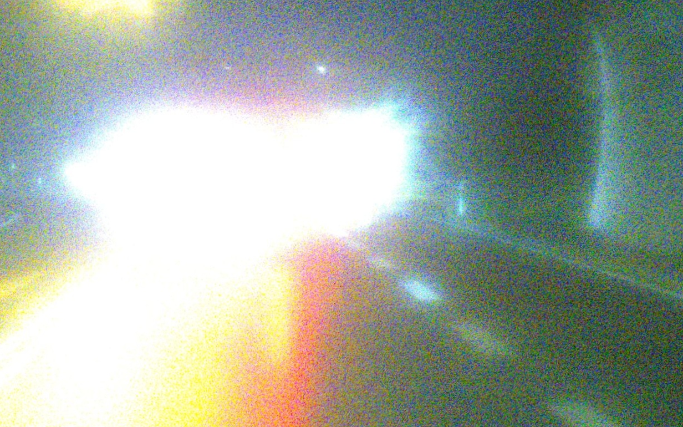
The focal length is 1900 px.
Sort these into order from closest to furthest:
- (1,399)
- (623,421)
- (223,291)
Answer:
1. (623,421)
2. (1,399)
3. (223,291)

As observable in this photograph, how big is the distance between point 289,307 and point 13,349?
13.8m

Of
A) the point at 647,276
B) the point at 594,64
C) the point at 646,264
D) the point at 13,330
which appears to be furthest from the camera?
the point at 594,64

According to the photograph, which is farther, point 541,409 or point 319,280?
point 319,280

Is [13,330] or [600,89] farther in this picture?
[600,89]

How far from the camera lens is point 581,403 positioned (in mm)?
12064

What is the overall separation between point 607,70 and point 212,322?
1047 cm

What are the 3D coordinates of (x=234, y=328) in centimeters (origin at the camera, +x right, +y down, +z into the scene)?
(-161, 172, 2868)

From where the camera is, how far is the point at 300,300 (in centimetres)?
2853

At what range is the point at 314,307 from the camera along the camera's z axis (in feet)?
93.6

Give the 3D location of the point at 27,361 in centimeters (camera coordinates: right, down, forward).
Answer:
(-233, 109, 1404)

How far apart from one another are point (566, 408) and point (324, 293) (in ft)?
54.7

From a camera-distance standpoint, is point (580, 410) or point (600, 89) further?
point (600, 89)

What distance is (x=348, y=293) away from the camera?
28.6 m

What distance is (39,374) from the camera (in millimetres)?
13521

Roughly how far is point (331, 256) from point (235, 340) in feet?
6.30

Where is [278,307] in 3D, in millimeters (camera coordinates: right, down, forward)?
(-954, 1401, 28454)

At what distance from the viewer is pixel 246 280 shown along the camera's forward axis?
28.5 meters

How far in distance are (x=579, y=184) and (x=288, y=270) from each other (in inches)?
1311

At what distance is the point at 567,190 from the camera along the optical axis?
60.3 m

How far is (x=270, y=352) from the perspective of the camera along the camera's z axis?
28.5m

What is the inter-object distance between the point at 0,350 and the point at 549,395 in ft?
14.9

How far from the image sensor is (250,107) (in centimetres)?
2846
